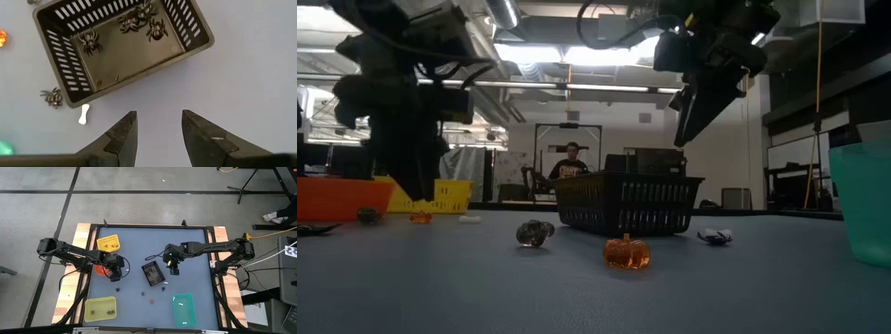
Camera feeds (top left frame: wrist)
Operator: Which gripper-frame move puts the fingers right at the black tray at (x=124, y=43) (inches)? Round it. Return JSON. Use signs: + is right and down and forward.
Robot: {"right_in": -1, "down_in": -1, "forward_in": 5}
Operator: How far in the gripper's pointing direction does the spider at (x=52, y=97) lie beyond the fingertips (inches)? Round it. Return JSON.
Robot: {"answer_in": 4}
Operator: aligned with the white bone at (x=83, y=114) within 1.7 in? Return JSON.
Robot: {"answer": false}
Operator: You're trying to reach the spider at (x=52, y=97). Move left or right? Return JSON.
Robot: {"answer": "left"}
